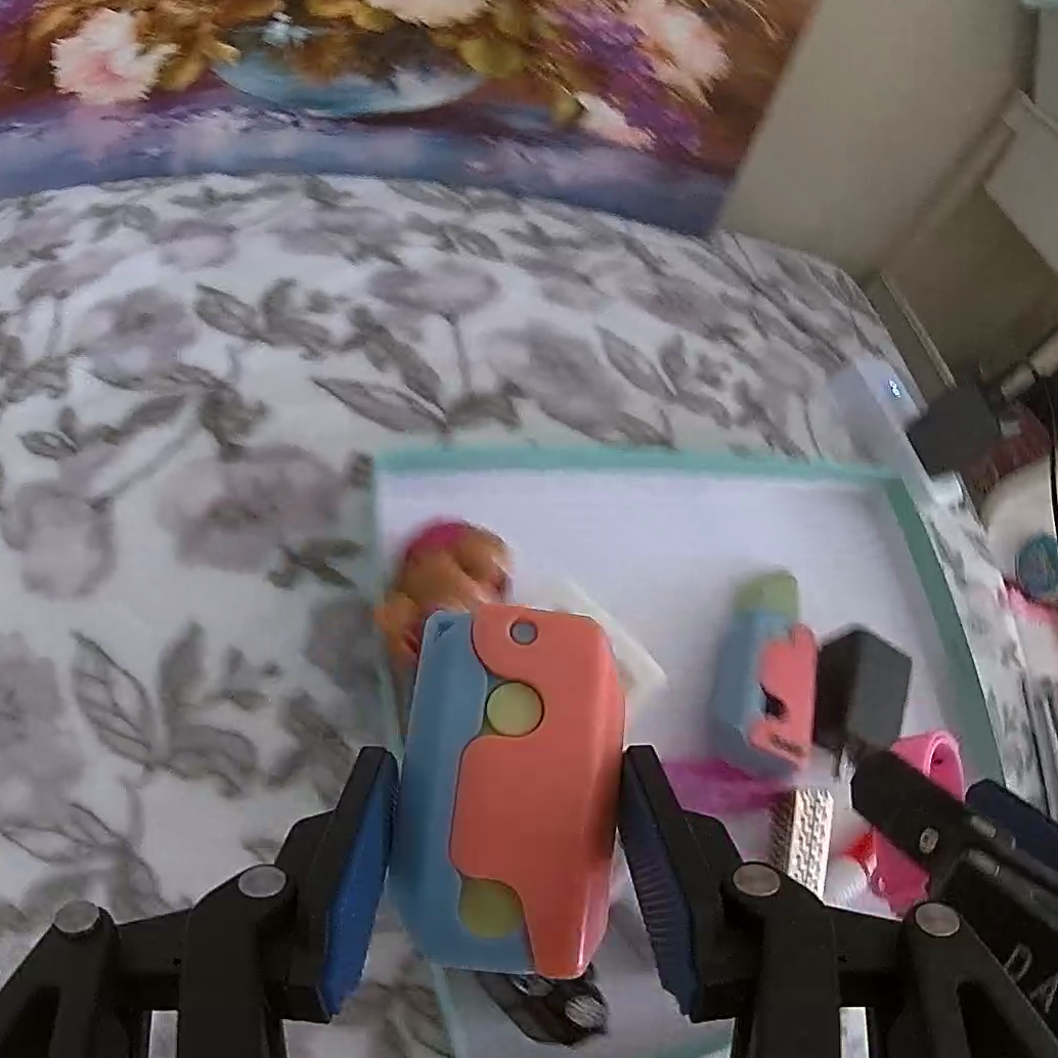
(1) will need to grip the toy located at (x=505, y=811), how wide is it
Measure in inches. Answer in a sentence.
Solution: The estimated width of the toy located at (x=505, y=811) is 1.5 inches.
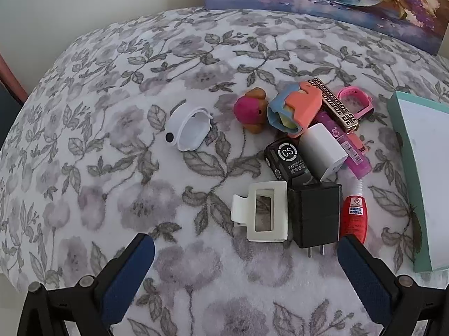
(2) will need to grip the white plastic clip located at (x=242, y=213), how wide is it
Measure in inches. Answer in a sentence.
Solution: The estimated width of the white plastic clip located at (x=242, y=213) is 1.9 inches.
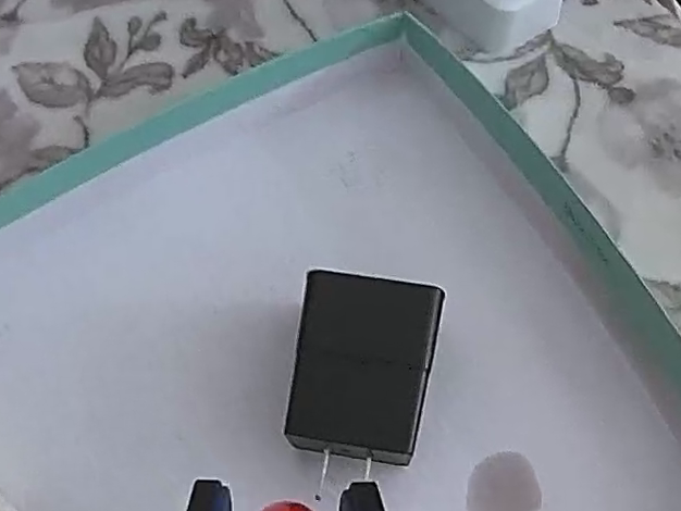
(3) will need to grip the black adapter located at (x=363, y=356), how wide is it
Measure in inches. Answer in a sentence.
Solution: The estimated width of the black adapter located at (x=363, y=356) is 1.5 inches.
